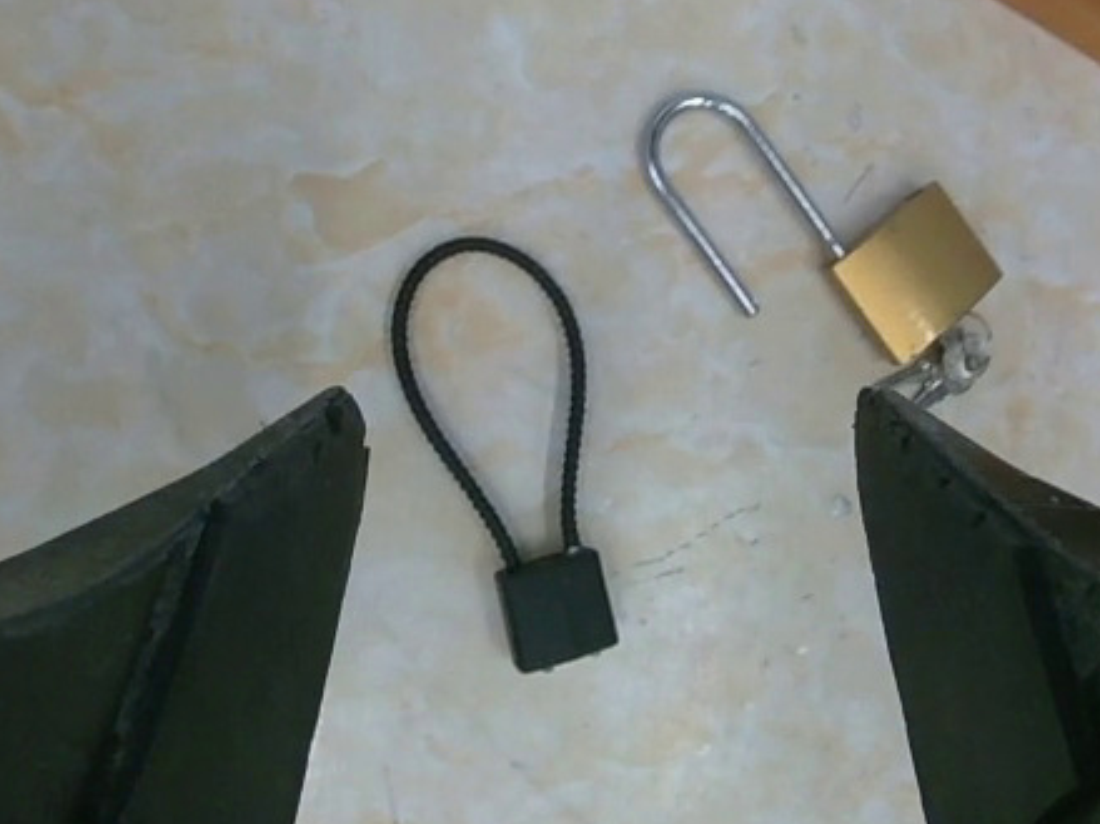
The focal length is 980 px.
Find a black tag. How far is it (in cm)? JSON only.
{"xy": [557, 602], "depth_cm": 30.5}
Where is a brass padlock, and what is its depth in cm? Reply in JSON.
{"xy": [920, 271], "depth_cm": 35.4}
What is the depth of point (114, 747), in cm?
7.5
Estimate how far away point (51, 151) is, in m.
0.297
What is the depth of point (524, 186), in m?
0.335
